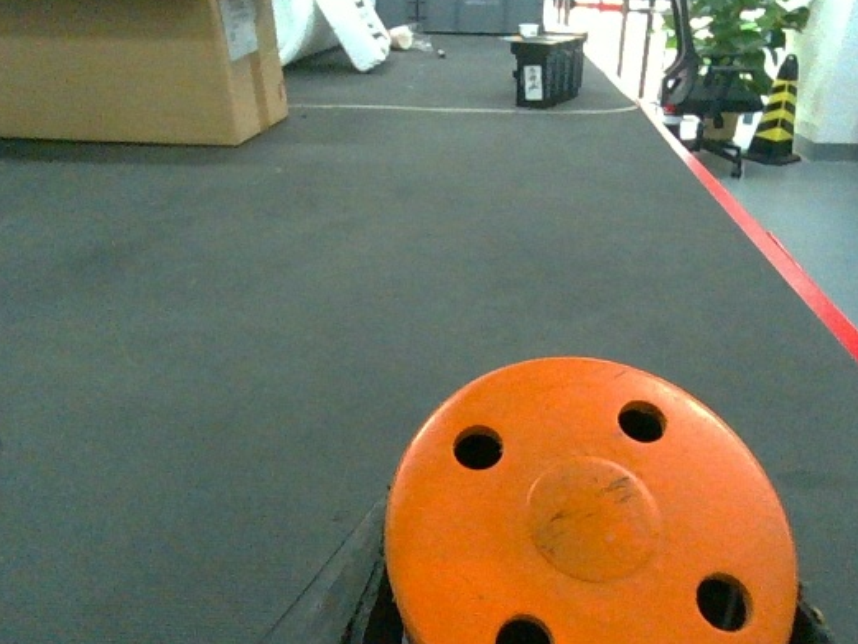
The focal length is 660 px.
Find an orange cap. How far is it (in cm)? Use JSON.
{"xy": [590, 546], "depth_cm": 6.9}
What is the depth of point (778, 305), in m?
0.645
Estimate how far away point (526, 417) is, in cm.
7.7
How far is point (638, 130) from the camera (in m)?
1.268
